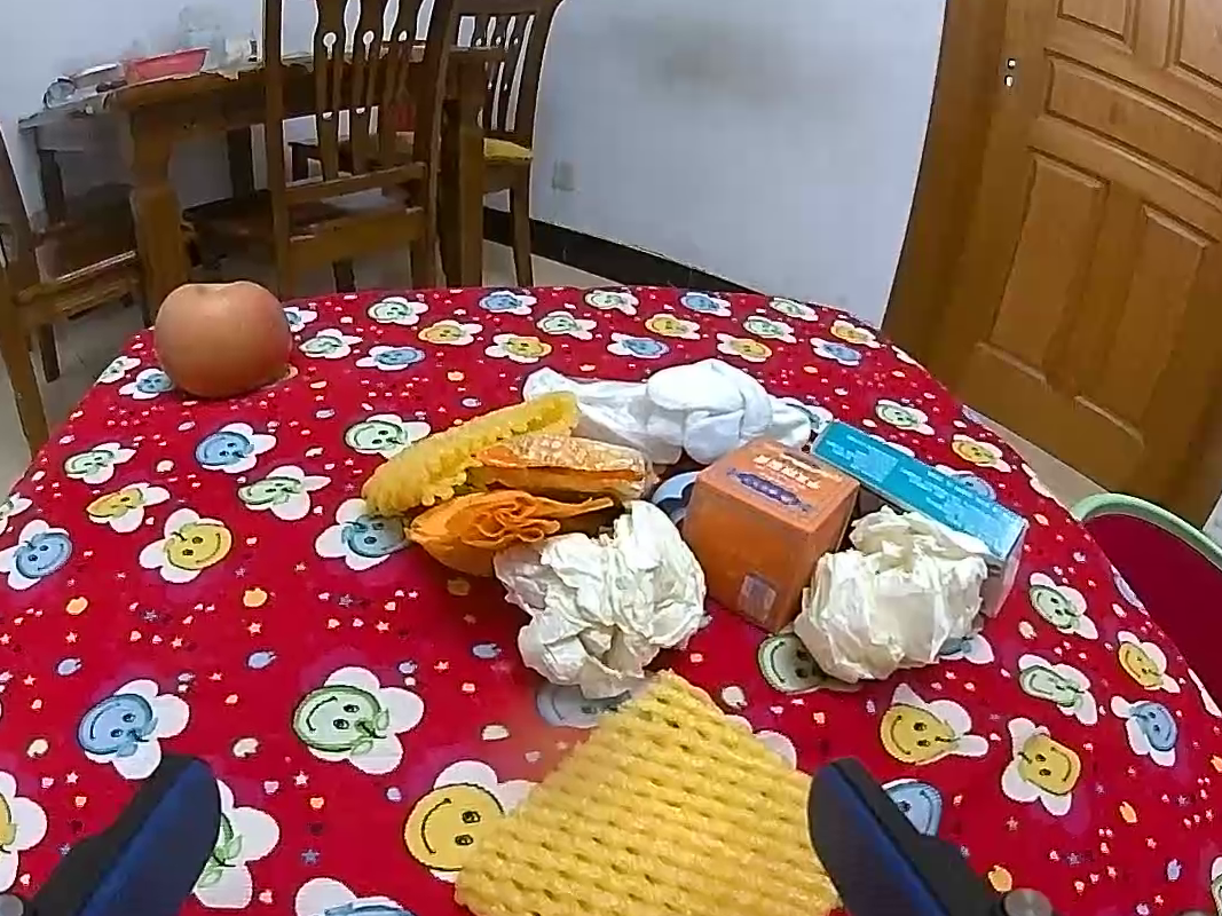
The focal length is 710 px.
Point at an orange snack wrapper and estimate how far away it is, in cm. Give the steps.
Pixel: (542, 465)
Opposite edges: (474, 457), (652, 472)
Size in pixels = sqrt((652 - 474)^2 + (472 - 457)^2) = 179 px
Real size ≈ 5.4 cm
Distance = focal length * real size / size in pixels = 710 * 5.4 / 179 = 21.4 cm
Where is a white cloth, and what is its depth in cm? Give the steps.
Pixel: (613, 599)
Opposite edges: (517, 639), (701, 569)
Size in pixels = sqrt((701 - 517)^2 + (639 - 569)^2) = 197 px
Real size ≈ 5.8 cm
Distance = focal length * real size / size in pixels = 710 * 5.8 / 197 = 20.9 cm
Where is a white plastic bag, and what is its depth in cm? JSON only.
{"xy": [701, 408], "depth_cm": 27.9}
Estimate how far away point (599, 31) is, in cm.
162.6
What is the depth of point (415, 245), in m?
1.30
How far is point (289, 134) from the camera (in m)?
1.04
